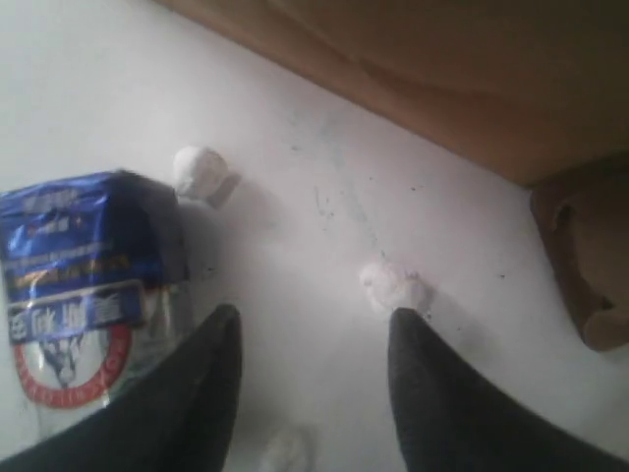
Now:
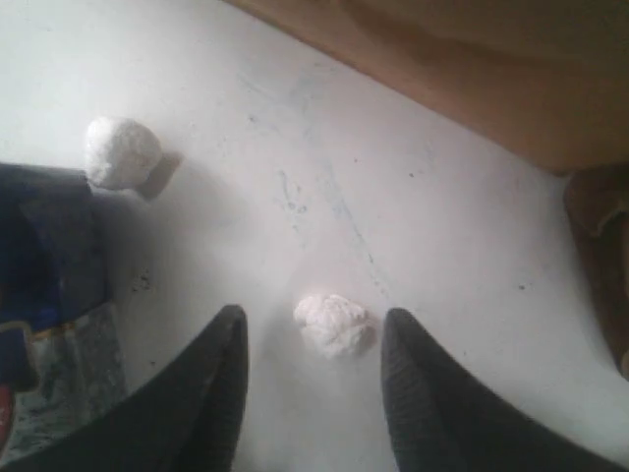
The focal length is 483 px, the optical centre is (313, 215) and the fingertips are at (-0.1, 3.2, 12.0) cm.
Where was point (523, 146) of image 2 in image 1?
[499, 165]
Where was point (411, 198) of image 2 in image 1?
[414, 206]
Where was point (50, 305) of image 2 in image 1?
[155, 271]
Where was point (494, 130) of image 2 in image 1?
[473, 152]
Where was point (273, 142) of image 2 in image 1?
[308, 165]
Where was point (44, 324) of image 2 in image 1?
[151, 284]
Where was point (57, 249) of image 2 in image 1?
[159, 235]
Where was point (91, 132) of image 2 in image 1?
[180, 155]
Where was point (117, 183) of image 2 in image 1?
[196, 193]
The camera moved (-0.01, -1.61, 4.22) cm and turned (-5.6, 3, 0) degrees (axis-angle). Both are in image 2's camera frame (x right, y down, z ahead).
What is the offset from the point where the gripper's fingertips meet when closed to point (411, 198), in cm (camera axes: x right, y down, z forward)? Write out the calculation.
Match in image 1: (414, 206)
Lens distortion: small
Corrected for the turn = (414, 206) rotated by (5.6, -3, 0) degrees = (388, 159)
Parallax in y = 159 − 198 = -39 px
Pixels from centre = 159 − 215 = -56 px
Depth = (focal length × move down − pixels from centre × move ahead) ÷ parallax = (483 × (-1.61) − (-56) × 4.22) ÷ (-39) = (-777.63 − (-236.32)) ÷ (-39) = -541.31 ÷ (-39) = 13.9 cm
Right of the camera = (x − centre x) × depth ÷ focal length = (411 − 313) × 13.9 ÷ 483 = 2.8 cm
Down from the camera = (y − centre y) × depth ÷ focal length = (198 − 215) × 13.9 ÷ 483 = -0.5 cm
From the fingertips = (right, down, depth) − fingertips = (2.8, -0.5, 13.9) − (-0.1, 3.2, 12.0) = (2.9, -3.7, 1.9) cm
Between the fingers? no
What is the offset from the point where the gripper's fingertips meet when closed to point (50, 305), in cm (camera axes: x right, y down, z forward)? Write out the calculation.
Match in image 1: (155, 271)
Lens distortion: small
Corrected for the turn = (155, 271) rotated by (5.6, -3, 0) degrees = (128, 224)
Parallax in y = 224 − 305 = -81 px
Pixels from centre = 224 − 215 = 9 px
Depth = (focal length × move down − pixels from centre × move ahead) ÷ parallax = (483 × (-1.61) − 9 × 4.22) ÷ (-81) = (-777.63 − 37.98) ÷ (-81) = -815.61 ÷ (-81) = 10.1 cm
Right of the camera = (x − centre x) × depth ÷ focal length = (50 − 313) × 10.1 ÷ 483 = -5.5 cm
Down from the camera = (y − centre y) × depth ÷ focal length = (305 − 215) × 10.1 ÷ 483 = 1.9 cm
From the fingertips = (right, down, depth) − fingertips = (-5.5, 1.9, 10.1) − (-0.1, 3.2, 12.0) = (-5.4, -1.3, -1.9) cm
Between the fingers? no
